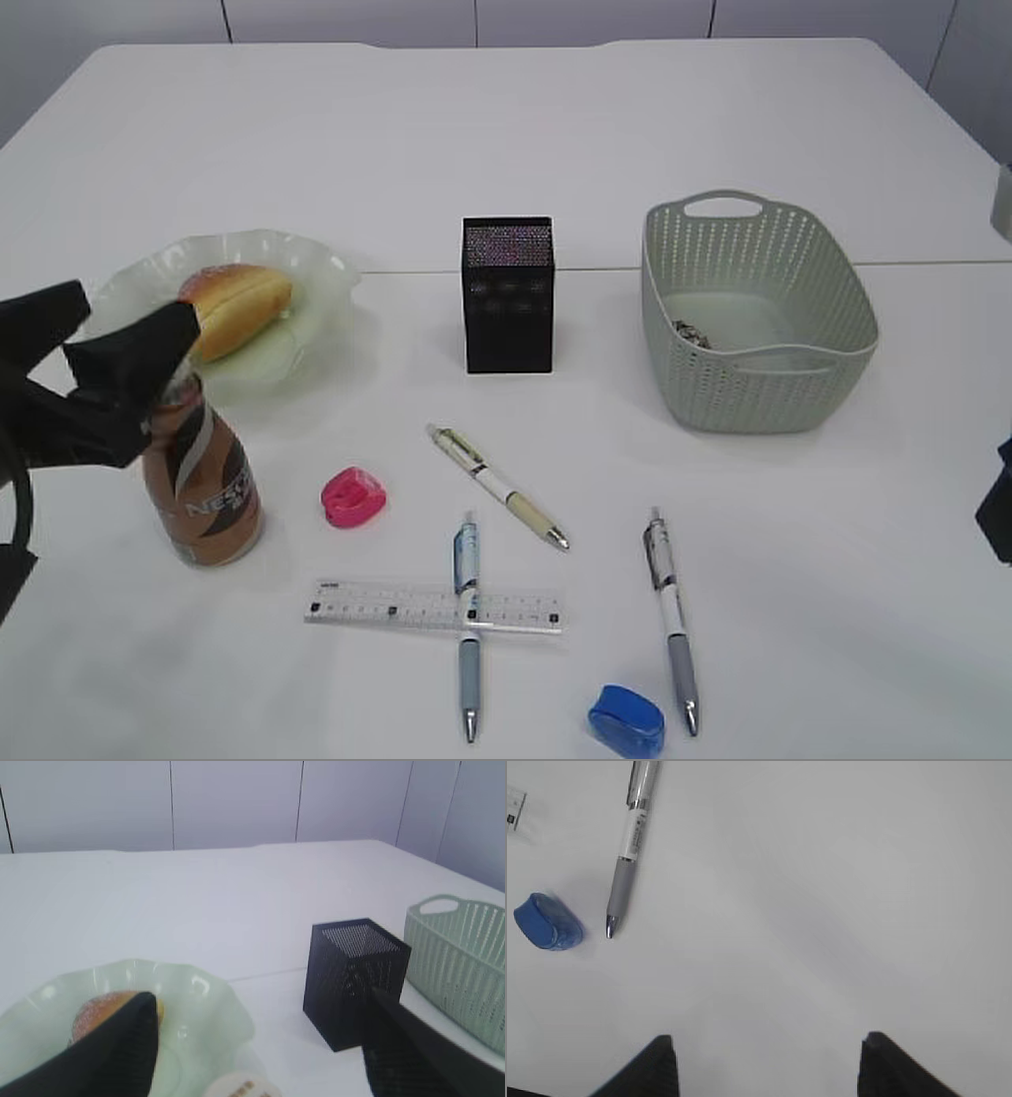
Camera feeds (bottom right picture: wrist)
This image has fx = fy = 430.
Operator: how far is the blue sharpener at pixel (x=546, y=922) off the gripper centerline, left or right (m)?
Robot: 0.133 metres left, approximately.
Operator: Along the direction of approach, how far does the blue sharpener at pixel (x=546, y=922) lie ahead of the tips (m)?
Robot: 0.158 metres in the pointing direction.
